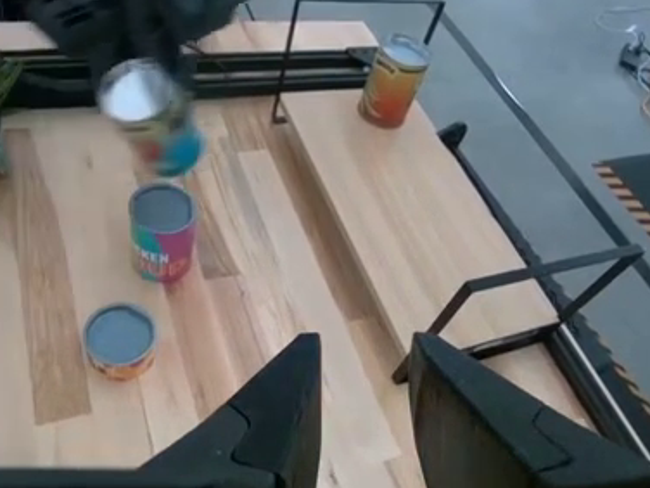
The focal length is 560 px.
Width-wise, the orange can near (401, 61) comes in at 6 centimeters.
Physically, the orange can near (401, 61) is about 12 centimeters in length.
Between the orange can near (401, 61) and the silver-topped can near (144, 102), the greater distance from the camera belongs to the orange can.
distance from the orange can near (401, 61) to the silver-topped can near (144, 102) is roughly 34 centimeters
